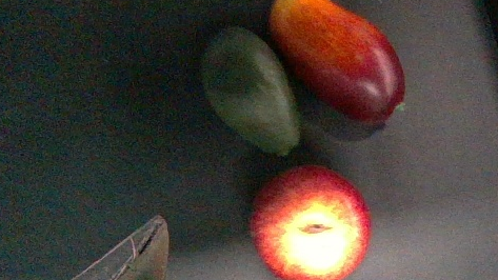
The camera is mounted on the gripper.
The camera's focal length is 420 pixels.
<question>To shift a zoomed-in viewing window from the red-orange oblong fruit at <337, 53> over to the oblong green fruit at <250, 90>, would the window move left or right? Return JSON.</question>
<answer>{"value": "left"}</answer>
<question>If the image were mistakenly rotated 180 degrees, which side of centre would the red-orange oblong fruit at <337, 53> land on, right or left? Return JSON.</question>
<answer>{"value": "left"}</answer>
